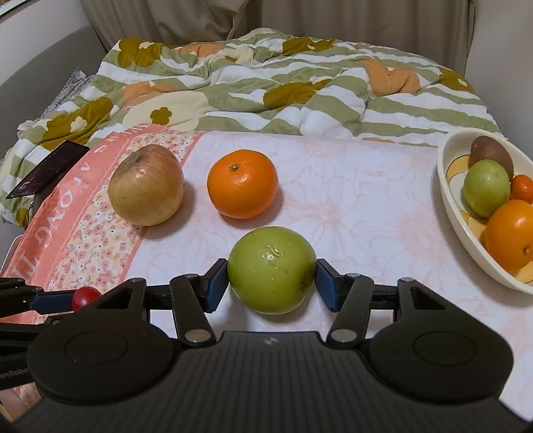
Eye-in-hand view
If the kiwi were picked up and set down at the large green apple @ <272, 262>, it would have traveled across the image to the left.
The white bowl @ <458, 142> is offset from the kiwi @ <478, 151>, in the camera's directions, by 1cm to the left, 1cm up and 2cm forward.
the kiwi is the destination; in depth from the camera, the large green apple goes farther
